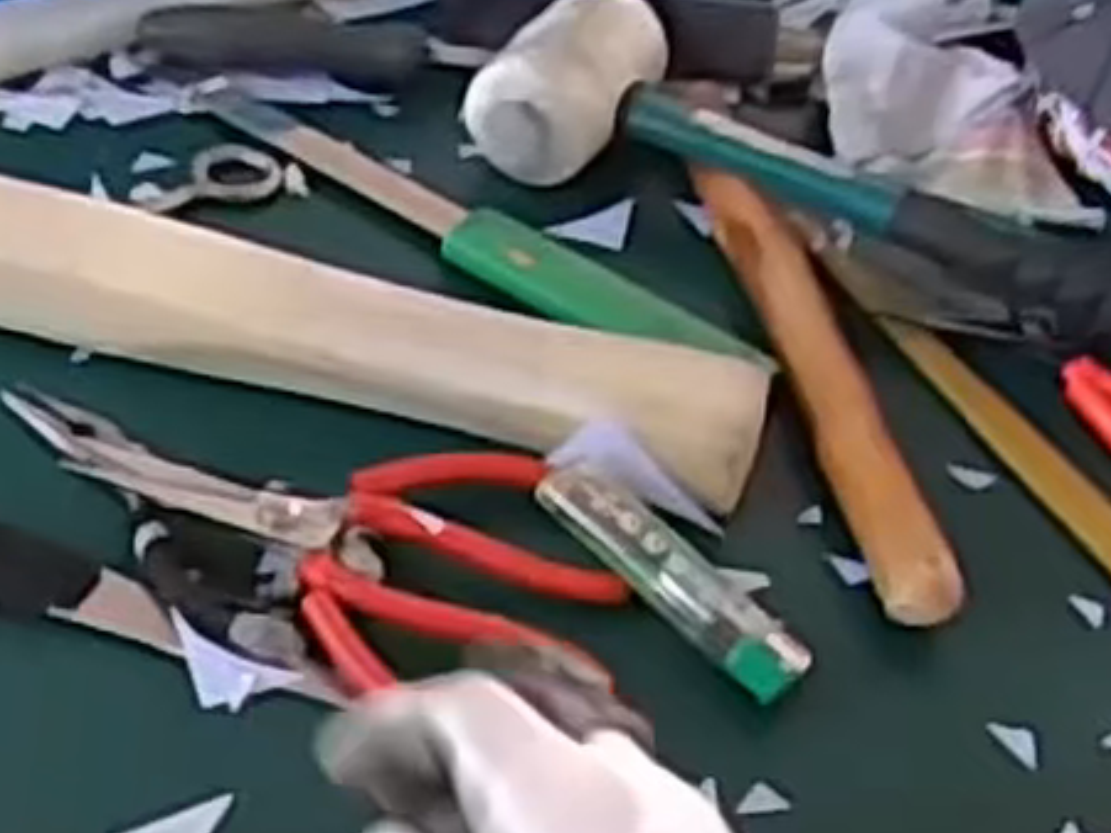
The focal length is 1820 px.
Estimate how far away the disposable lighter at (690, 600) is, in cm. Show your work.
Edge pixels: (552, 469), (793, 684)
Physical size ≈ 8.8 cm
Size in pixels = √((793 − 552)² + (684 − 469)²) = 323 px
Distance = focal length × physical size / size in pixels = 1820 × 8.8 / 323 = 49.6 cm
